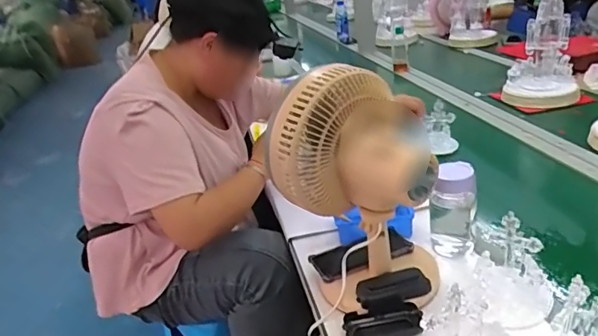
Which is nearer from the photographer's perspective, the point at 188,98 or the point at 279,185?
the point at 279,185

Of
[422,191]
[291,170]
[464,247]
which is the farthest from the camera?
[464,247]

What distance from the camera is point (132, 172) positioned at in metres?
0.952

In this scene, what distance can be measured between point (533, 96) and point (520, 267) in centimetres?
96.2

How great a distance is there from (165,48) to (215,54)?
0.144 metres

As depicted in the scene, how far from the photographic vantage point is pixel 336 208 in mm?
760

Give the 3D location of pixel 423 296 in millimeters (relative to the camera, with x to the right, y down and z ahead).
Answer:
(186, 192, 720)

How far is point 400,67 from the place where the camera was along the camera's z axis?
77.69 inches

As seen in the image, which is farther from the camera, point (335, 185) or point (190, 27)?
point (190, 27)

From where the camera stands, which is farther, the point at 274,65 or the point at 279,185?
the point at 274,65

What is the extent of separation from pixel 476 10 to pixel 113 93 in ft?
6.009

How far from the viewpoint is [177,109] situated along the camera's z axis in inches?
38.75

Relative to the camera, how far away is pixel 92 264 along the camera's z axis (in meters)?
1.118

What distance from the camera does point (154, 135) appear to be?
3.107 ft

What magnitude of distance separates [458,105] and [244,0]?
2.775 feet

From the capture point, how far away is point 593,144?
1.130 metres

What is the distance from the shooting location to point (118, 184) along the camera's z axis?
0.975m

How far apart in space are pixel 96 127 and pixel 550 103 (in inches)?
50.72

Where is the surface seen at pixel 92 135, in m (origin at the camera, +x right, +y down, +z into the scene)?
(-0.412, -0.065, 0.989)

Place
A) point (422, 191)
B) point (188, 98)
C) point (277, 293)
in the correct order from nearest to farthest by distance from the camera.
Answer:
point (422, 191), point (277, 293), point (188, 98)

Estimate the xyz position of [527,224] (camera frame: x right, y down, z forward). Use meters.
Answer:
(0.423, 0.105, 0.889)

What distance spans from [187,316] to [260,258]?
0.262 meters

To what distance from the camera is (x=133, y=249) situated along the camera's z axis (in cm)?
105.0
